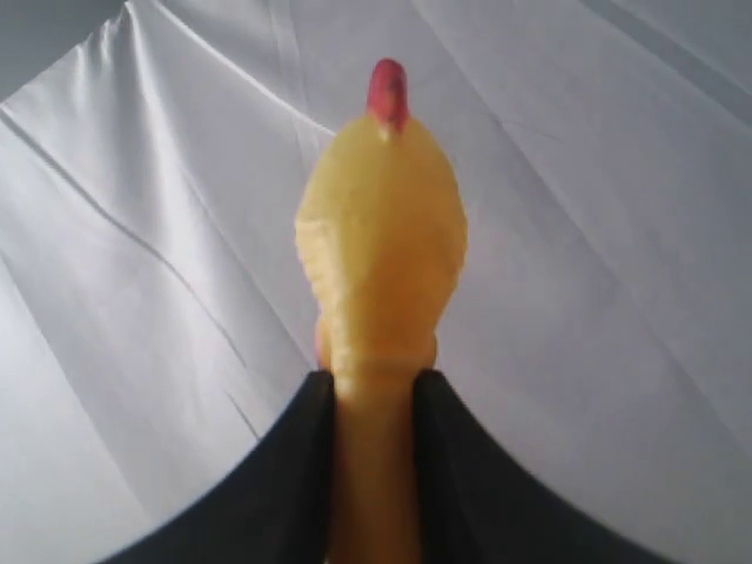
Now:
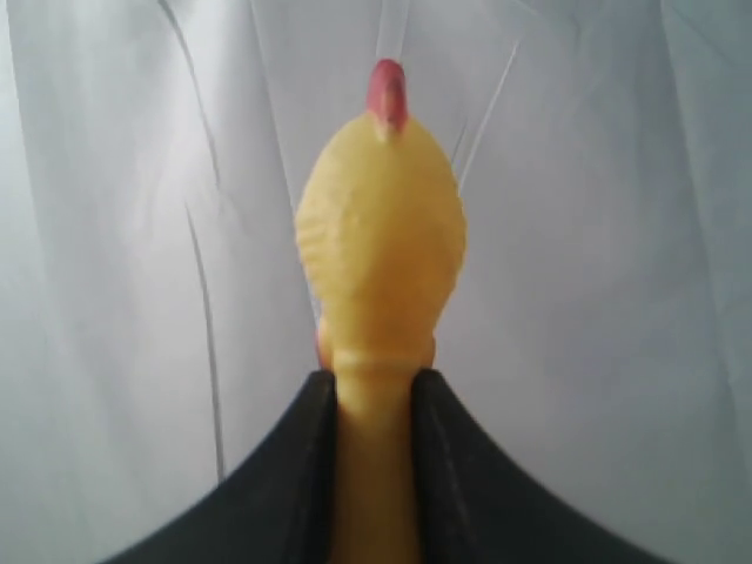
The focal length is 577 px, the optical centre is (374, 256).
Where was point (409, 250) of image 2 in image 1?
moved
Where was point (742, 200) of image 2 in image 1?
[620, 225]
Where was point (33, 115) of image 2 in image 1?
[74, 364]
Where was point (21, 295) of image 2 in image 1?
[117, 512]
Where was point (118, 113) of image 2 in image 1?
[143, 336]
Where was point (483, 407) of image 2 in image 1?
[512, 447]
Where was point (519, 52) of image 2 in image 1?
hidden
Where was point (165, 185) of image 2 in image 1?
[201, 377]
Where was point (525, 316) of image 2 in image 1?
[512, 366]
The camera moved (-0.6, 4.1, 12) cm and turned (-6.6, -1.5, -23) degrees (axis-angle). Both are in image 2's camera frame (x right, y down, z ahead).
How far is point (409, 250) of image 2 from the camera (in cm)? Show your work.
Same point in image 1: it moved, so can't triangulate
Depth by eye ≈ 10.3 cm
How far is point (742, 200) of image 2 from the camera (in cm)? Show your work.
Same point in image 1: (620, 225)
Lens distortion: small
Without the rotation = (620, 225) rotated by (6.6, 1.5, 23) degrees = (644, 262)
Shift in x = 644 - 742 = -98 px
Pixels from centre = 644 - 374 = 270 px
Depth = (focal length * move right - pixels from centre * move ahead) / shift = (577 * (-0.6) - 270 * 12) / (-98) = (-346.2 - 3240) / (-98) = -3586.2 / (-98) = 36.6 cm
